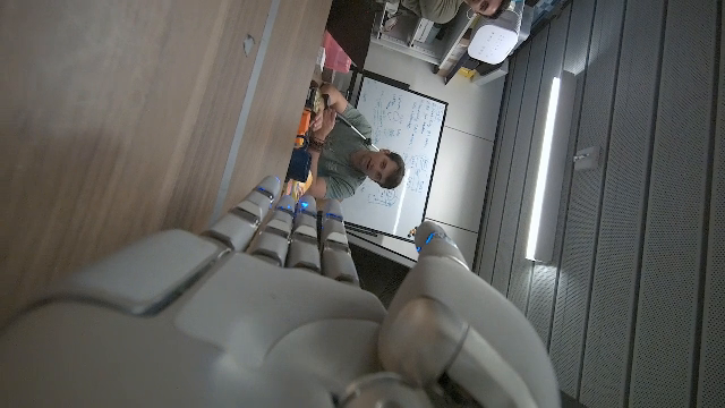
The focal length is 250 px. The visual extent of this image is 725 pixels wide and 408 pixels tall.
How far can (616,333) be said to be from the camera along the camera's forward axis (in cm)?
121.4

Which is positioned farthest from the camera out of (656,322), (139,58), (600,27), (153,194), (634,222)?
(600,27)

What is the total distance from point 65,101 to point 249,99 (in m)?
0.18

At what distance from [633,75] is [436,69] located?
1502 mm

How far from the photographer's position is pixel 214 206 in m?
0.24

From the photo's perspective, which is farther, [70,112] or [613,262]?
[613,262]

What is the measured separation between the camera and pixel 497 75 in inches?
98.95

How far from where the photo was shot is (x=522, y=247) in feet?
6.27

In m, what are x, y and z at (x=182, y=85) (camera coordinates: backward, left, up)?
(-0.160, 0.111, 0.073)

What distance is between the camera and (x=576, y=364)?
4.466 ft

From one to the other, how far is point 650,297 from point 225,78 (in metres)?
1.75

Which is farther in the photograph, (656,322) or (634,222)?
(634,222)

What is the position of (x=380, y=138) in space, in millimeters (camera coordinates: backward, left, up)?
(-2133, -191, 561)

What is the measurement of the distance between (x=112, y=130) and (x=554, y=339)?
2.05m

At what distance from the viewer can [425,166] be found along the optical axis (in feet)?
7.13

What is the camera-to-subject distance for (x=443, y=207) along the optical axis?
7.973 ft

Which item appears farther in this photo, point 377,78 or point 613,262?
point 377,78

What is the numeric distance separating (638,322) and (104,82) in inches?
71.19

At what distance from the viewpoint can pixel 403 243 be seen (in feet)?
7.13

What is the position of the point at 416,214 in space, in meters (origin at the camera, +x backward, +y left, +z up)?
(-2.131, -0.499, -0.036)

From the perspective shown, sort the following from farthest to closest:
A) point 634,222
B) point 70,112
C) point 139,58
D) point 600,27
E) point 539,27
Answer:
point 539,27, point 600,27, point 634,222, point 139,58, point 70,112

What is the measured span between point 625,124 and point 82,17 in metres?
2.09

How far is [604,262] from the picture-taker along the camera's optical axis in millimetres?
1342
